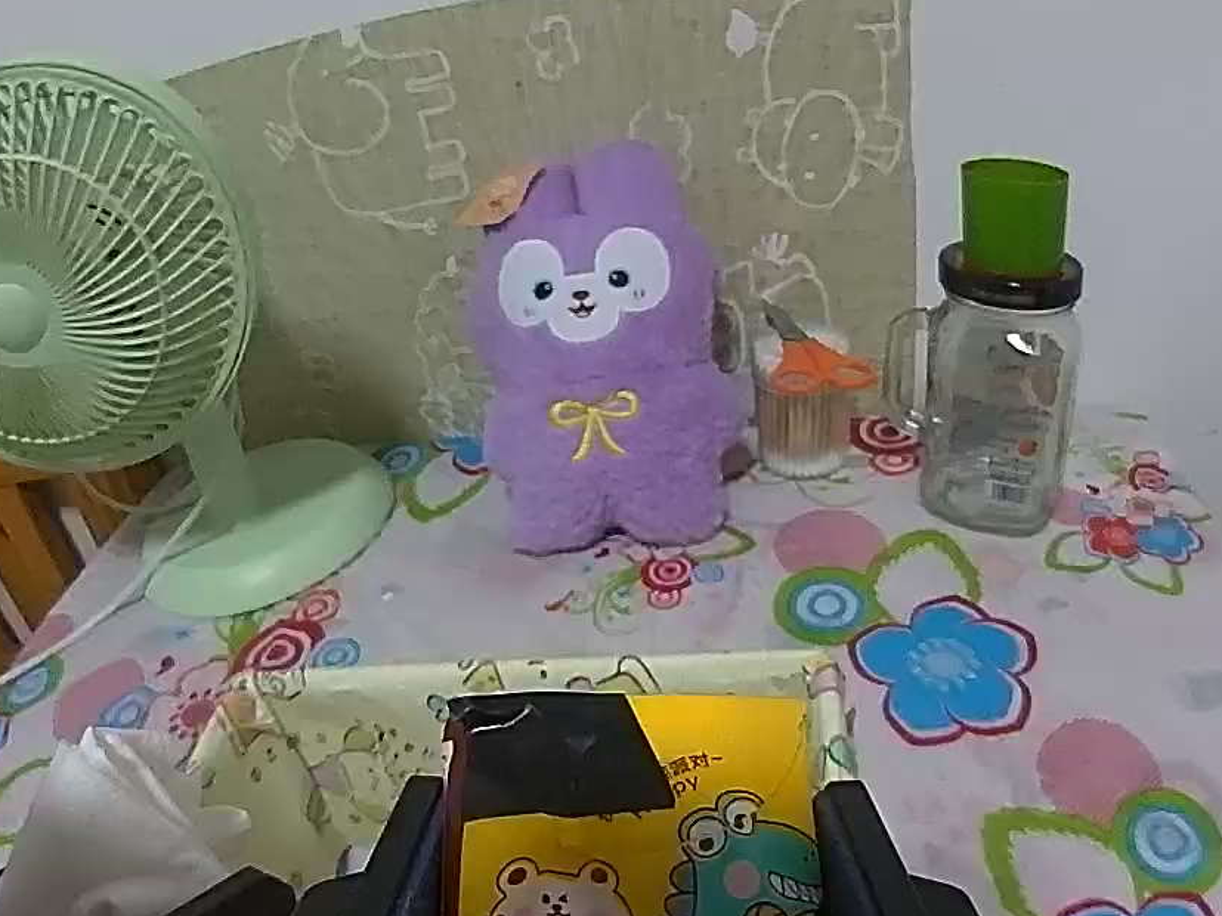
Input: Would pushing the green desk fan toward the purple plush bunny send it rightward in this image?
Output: Yes
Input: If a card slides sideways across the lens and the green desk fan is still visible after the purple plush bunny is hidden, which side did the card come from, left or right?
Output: Right
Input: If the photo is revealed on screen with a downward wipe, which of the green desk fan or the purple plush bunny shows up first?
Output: The green desk fan
